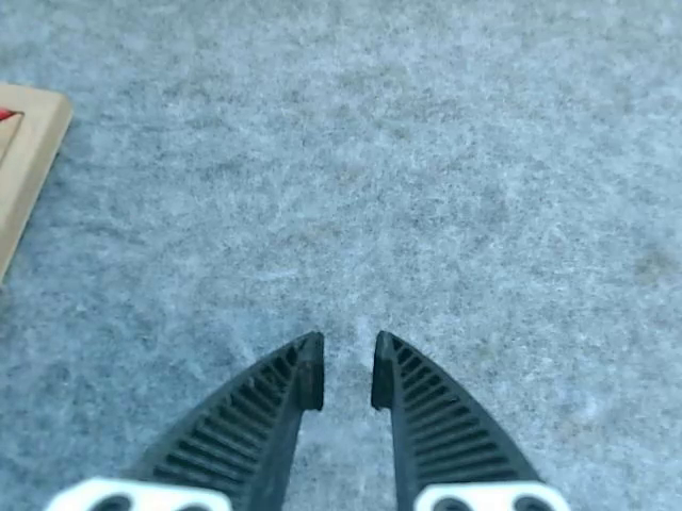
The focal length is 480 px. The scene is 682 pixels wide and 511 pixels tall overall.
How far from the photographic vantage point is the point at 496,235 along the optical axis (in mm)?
170

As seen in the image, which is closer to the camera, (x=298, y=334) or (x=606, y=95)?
(x=298, y=334)

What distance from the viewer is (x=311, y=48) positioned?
191mm

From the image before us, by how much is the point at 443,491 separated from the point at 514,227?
0.379 ft

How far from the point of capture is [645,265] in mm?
168

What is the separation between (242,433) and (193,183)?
10.8 cm

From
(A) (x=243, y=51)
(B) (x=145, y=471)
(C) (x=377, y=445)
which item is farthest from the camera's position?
(A) (x=243, y=51)

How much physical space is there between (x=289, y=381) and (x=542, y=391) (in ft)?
0.300

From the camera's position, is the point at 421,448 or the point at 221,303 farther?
the point at 221,303

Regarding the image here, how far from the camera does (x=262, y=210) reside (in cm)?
16.9

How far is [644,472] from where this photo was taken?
14.7cm

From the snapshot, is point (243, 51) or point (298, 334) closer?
point (298, 334)

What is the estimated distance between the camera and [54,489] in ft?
0.458

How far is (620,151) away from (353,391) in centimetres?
13.4

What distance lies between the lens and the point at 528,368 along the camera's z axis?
15.6cm

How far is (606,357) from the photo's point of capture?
158 millimetres

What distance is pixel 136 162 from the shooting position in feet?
0.567

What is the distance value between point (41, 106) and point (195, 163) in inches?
2.17

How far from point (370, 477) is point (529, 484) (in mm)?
76

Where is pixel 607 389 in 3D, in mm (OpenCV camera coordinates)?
(82, 43, 155)

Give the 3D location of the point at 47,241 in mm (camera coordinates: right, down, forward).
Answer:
(-103, -5, 162)

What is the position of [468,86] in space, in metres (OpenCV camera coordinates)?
(0.045, -0.067, 0.190)

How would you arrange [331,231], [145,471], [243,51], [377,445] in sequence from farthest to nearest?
[243,51], [331,231], [377,445], [145,471]
